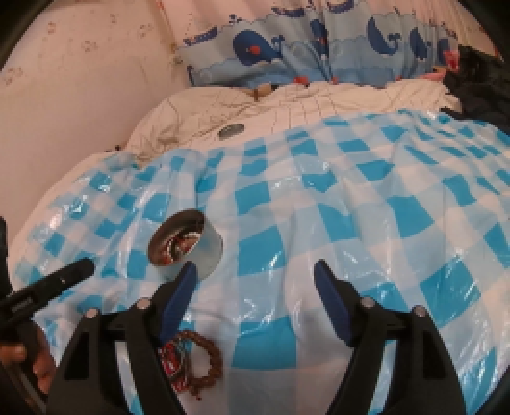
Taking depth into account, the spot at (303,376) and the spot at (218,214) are 25.5 cm apart.
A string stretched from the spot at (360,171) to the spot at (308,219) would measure 14.3 cm.
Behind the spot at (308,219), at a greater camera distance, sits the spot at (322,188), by 6.0 cm.
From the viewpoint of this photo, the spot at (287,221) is 23.3 cm away.
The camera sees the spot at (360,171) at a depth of 27.3 cm.
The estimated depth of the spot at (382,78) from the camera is 59.8 cm.
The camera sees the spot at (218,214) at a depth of 31.1 cm.
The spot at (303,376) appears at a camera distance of 11.1 cm.
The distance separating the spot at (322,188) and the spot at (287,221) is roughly 8.3 cm.
